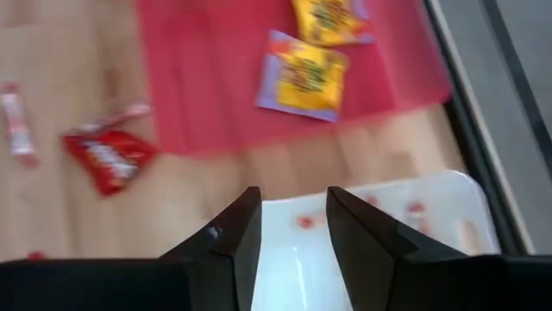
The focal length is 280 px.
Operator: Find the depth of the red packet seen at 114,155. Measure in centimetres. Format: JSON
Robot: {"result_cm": 25.6}
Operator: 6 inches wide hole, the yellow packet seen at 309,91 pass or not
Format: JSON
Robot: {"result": true}
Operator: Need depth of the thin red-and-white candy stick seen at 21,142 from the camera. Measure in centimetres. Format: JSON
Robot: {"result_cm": 26.1}
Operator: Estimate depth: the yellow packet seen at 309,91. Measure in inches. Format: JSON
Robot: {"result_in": 11.4}
